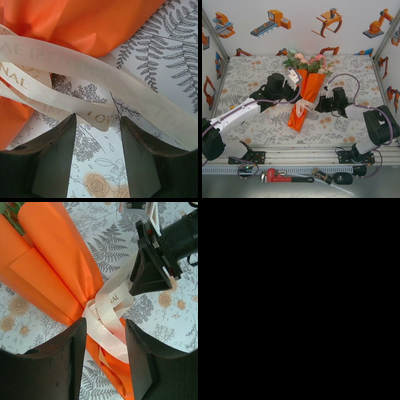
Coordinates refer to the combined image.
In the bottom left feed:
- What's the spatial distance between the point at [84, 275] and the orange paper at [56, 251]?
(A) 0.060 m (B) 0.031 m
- (A) 0.060 m
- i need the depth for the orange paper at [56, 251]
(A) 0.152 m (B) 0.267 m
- (B) 0.267 m
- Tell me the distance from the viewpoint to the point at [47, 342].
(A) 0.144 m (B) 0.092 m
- (B) 0.092 m
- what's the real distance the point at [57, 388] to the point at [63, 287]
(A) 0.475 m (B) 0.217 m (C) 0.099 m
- (B) 0.217 m
